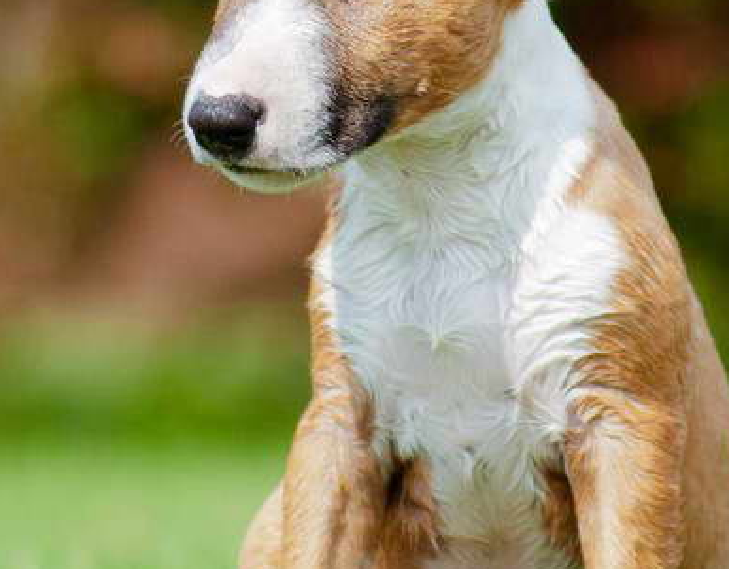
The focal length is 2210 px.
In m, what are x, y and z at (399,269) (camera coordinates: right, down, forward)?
(0.06, -0.03, 3.75)

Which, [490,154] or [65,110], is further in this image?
[65,110]

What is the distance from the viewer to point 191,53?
1114 cm

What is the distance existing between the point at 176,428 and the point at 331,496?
29.3 feet

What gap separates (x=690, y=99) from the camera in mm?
10786

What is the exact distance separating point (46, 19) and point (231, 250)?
64.0 inches

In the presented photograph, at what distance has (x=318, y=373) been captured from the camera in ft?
12.3

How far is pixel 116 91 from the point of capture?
442 inches

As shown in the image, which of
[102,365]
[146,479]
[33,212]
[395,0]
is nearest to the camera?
[395,0]

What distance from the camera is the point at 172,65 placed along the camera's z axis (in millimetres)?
10944

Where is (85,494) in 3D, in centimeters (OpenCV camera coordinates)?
(-116, 87, 925)

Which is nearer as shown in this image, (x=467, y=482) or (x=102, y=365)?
(x=467, y=482)

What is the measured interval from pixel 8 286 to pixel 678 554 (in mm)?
8837

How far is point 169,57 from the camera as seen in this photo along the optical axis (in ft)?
36.0

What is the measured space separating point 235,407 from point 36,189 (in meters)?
1.93

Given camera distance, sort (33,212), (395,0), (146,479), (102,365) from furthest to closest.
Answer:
(102,365) → (33,212) → (146,479) → (395,0)

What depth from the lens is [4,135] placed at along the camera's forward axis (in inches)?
470

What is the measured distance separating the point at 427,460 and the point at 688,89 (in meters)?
7.23

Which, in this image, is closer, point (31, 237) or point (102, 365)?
point (31, 237)

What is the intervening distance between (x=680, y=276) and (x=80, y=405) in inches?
386

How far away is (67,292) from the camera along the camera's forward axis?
12.2 metres

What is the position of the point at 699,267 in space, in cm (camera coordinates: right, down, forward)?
(193, -10, 1269)

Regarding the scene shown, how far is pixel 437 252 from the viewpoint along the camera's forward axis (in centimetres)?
373
